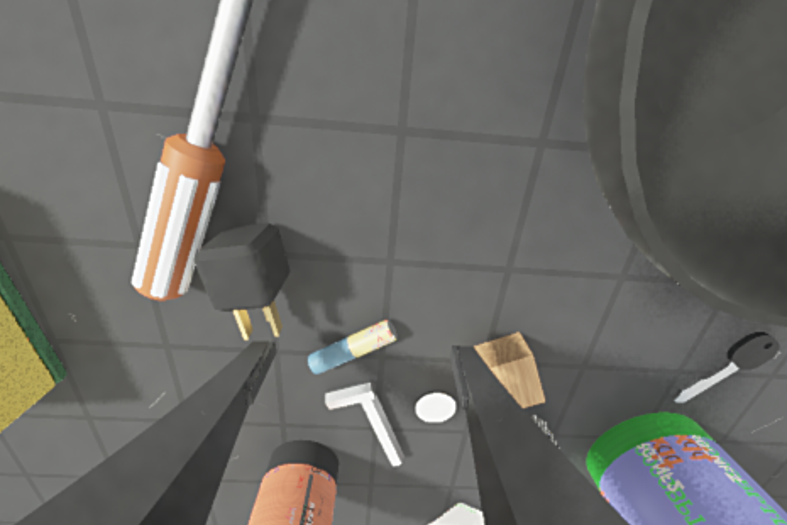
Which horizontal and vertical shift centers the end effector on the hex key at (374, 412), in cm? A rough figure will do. 0 cm to the right; 6 cm down
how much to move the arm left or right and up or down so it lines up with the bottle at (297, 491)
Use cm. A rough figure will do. 4 cm to the left; 9 cm down
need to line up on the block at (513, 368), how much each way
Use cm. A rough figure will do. 7 cm to the right; 2 cm down
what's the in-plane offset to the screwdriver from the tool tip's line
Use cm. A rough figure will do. 5 cm to the left; 8 cm up
